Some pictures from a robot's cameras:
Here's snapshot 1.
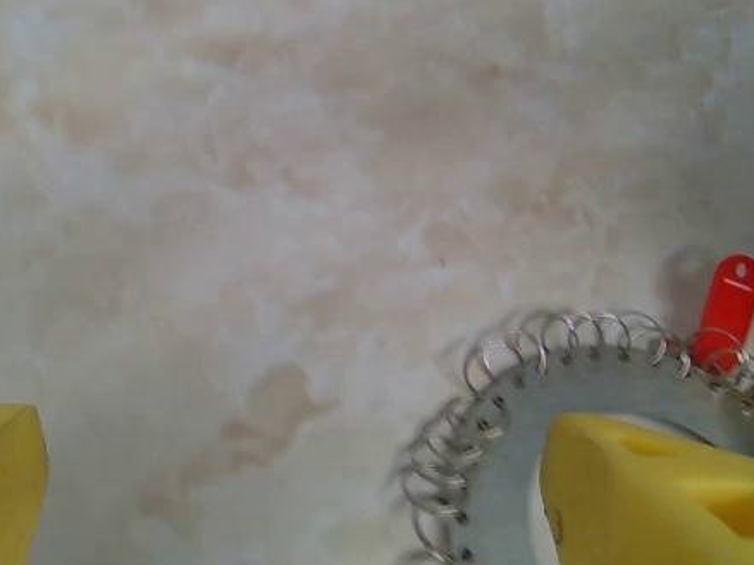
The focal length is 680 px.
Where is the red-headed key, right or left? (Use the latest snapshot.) right
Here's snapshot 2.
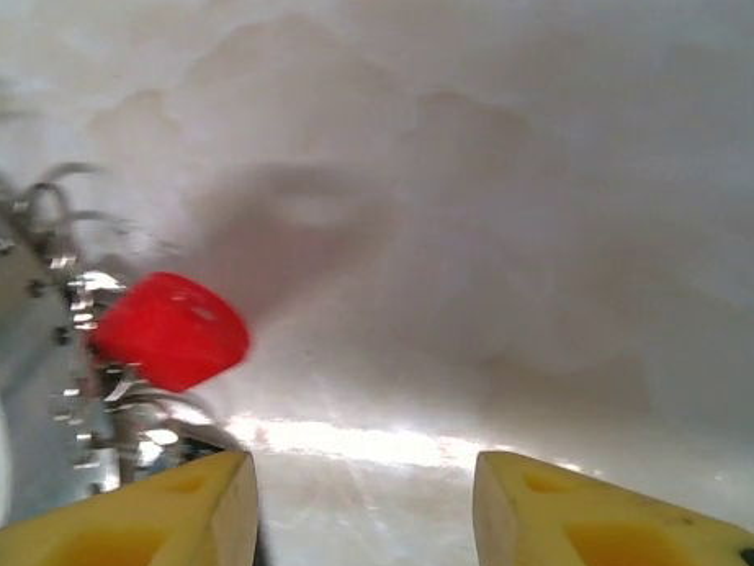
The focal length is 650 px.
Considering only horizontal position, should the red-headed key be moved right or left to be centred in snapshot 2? right
